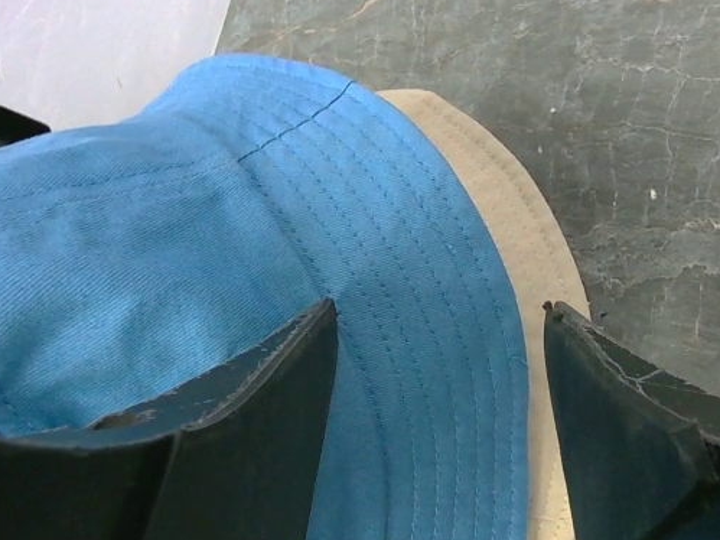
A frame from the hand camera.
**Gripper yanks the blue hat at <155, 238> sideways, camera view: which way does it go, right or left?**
right

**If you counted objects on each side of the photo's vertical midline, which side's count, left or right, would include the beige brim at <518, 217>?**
right

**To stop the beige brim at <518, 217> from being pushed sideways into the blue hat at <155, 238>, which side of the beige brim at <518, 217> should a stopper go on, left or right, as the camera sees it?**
left

